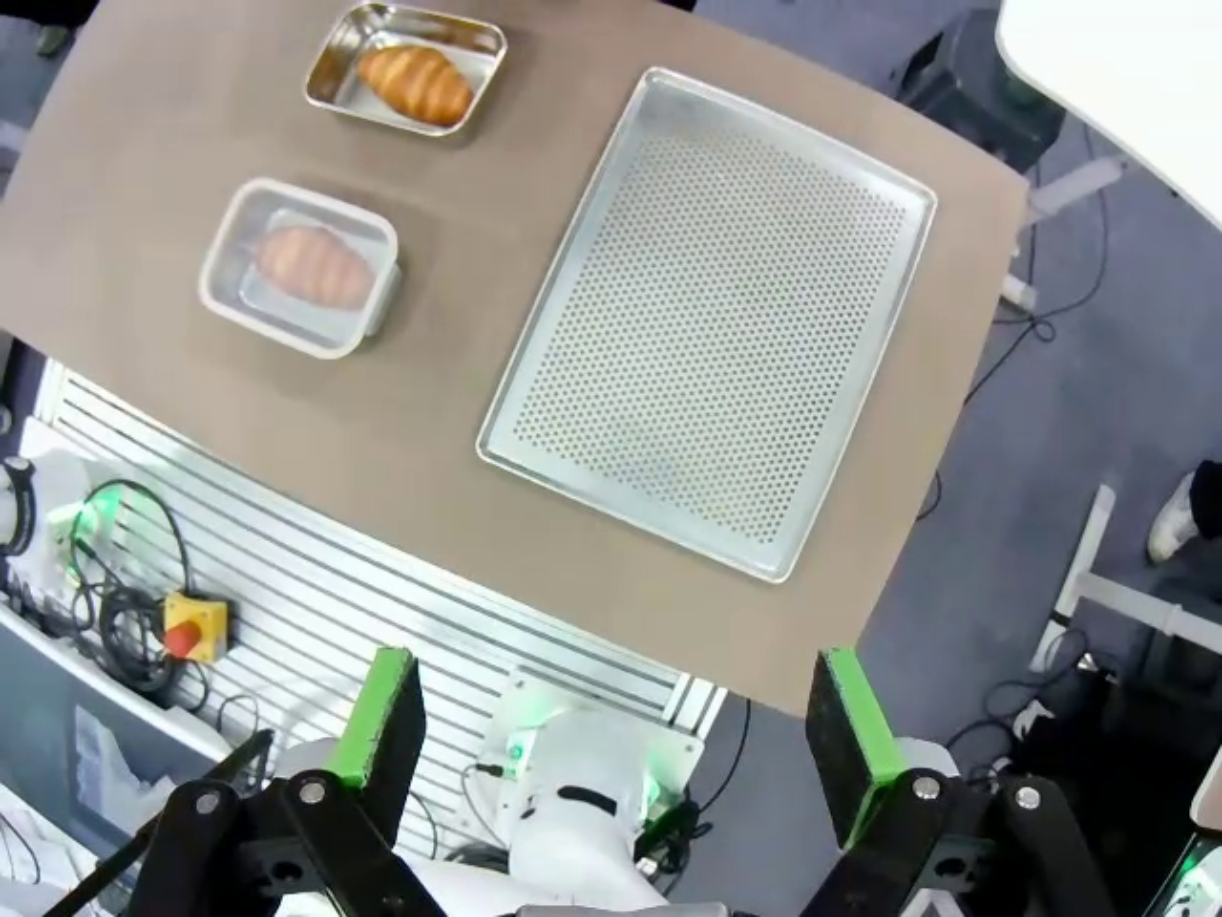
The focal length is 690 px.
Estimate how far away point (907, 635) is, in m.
1.500
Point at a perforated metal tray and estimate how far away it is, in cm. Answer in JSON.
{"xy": [684, 386], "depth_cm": 61.1}
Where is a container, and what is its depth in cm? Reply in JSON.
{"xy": [270, 205], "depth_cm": 58.9}
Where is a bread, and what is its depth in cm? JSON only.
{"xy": [413, 77], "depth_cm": 55.5}
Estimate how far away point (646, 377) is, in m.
0.612
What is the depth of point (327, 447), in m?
0.627
